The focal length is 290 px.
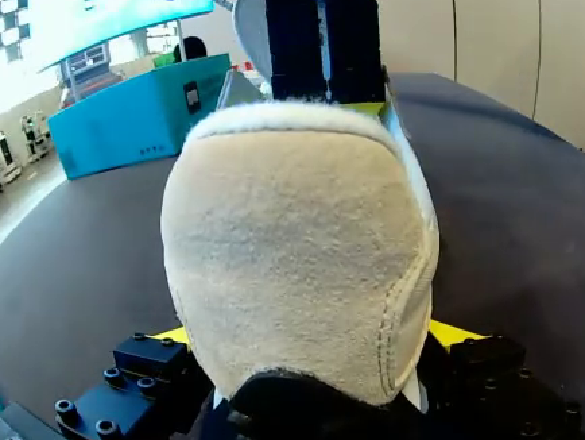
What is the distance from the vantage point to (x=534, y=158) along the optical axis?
257mm

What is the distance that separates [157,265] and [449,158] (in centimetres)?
31.1

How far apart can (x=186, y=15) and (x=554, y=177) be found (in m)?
1.679

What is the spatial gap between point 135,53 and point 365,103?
3.560 meters

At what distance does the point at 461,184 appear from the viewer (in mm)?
234

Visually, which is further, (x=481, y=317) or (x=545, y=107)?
(x=545, y=107)

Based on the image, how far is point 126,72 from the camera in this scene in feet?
8.387

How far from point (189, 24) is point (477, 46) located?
2.410m

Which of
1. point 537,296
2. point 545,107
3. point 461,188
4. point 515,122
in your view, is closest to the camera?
point 537,296

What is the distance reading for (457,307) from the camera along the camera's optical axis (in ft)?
0.441

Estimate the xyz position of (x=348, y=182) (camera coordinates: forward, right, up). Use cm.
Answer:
(4.8, 1.0, 0.6)

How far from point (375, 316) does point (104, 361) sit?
174 mm

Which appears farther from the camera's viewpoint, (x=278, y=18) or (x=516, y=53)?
(x=516, y=53)

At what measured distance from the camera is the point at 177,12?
1.133 metres

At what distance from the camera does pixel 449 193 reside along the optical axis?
225mm

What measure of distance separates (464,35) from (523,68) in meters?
0.584

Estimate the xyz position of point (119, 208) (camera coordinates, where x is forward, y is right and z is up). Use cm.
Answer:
(30.1, -21.1, 1.2)

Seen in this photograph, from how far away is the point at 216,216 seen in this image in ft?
0.170

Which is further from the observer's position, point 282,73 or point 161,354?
point 282,73

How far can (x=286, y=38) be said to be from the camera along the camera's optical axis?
3.88 inches

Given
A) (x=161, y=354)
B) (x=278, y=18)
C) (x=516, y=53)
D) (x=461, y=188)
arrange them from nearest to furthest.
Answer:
(x=161, y=354) → (x=278, y=18) → (x=461, y=188) → (x=516, y=53)

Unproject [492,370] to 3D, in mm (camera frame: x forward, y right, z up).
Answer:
(55, 52, -41)

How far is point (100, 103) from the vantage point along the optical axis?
36.1 cm
